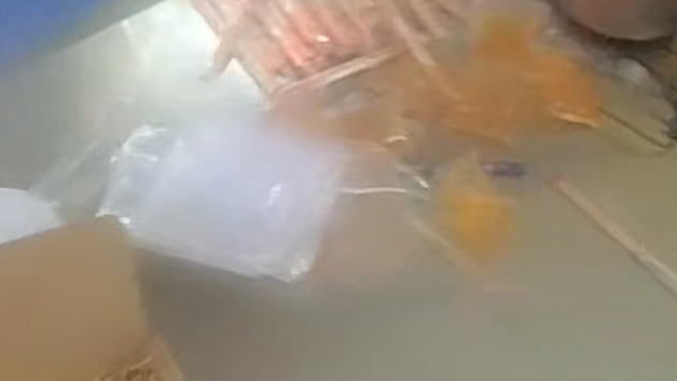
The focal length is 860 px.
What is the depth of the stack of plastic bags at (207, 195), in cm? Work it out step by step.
Endpoints: (113, 158), (332, 221)
Actual size ~ 19.6 cm
Size in the image = sqrt((332 - 113)**2 + (221 - 158)**2) = 228 px
Distance from the camera = focal length * actual size / size in the image = 860 * 19.6 / 228 = 73.9 cm
